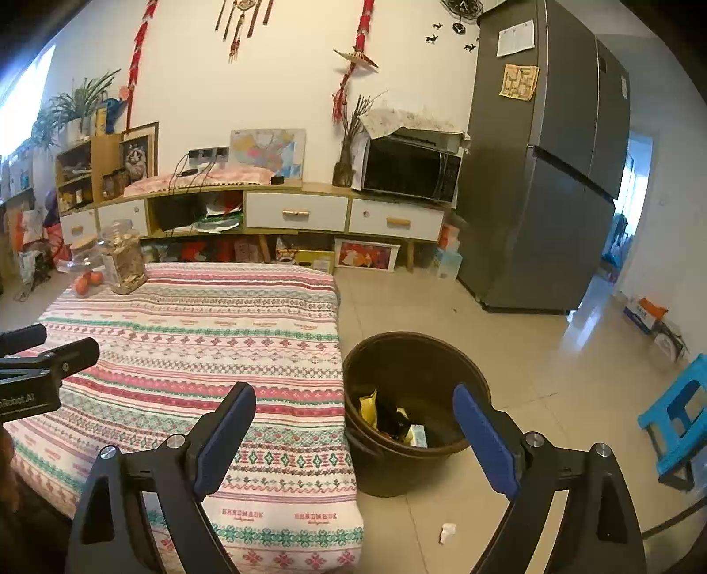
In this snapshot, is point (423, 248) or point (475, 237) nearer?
point (475, 237)

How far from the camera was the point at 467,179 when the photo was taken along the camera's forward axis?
1279mm

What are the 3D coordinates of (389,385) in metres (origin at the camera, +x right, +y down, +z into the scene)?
(0.074, 0.163, 0.573)

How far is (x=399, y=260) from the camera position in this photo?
4.826 feet

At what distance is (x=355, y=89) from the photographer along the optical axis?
1.07 meters

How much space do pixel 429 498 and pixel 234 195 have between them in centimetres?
137.3

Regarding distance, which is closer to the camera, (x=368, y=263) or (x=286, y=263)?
(x=286, y=263)

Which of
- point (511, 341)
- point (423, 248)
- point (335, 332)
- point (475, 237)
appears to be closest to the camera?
point (335, 332)

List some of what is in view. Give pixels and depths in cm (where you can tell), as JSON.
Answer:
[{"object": "small white scrap", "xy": [447, 531], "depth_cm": 41.4}, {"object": "sideboard", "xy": [296, 212], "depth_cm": 115.9}, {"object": "dark brown trash bin", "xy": [411, 367], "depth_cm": 54.6}, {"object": "yellow wrapper", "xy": [368, 409], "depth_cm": 54.9}, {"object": "blue stool", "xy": [678, 420]}]

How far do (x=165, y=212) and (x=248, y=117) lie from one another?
2.133 ft

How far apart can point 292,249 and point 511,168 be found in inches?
42.83

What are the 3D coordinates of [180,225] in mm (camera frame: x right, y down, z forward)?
(-871, -424, 1111)

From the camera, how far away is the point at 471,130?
3.910 feet

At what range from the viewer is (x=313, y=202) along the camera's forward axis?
114.4 centimetres

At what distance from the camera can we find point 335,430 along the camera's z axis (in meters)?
0.30

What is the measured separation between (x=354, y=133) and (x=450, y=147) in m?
0.49

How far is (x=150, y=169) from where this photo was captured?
1069 mm

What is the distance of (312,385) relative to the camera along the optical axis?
0.35 m
